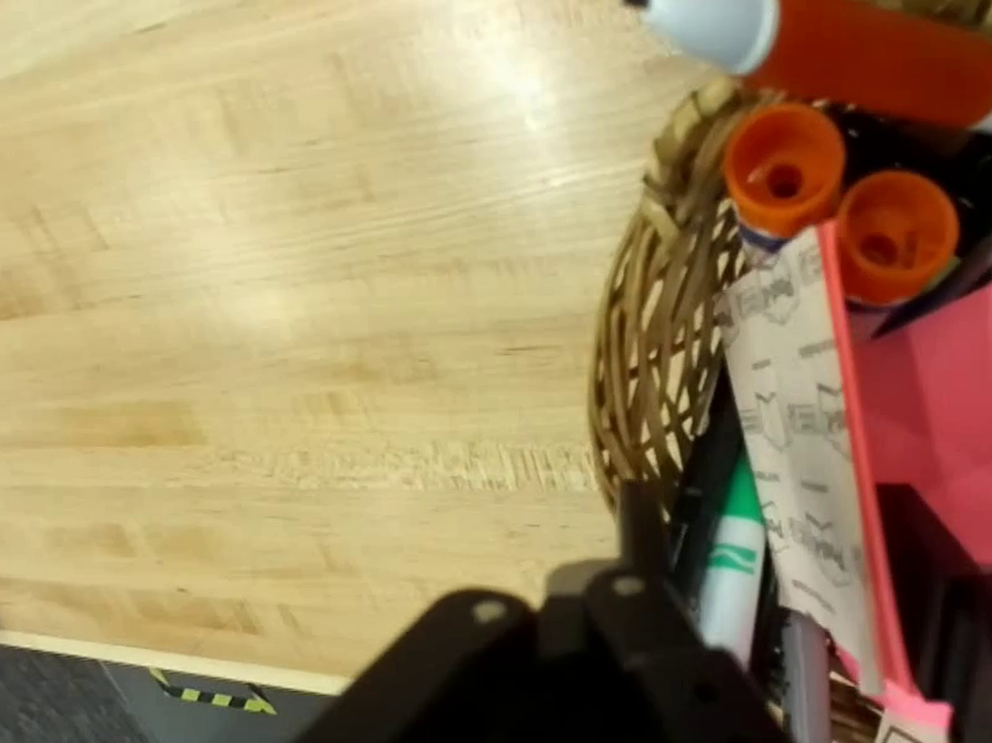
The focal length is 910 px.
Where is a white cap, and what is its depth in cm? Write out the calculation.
Location: (722, 41)
Endpoints: (664, 37), (773, 37)
Size in the image = 773 - 664 = 109 px
Actual size ~ 1.4 cm
Depth = focal length * actual size / size in the image = 910 * 1.4 / 109 = 11.7 cm
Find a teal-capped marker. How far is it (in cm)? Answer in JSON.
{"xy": [728, 596], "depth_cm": 21.2}
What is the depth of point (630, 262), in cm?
18.8
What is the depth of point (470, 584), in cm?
44.9
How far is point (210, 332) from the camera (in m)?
0.43
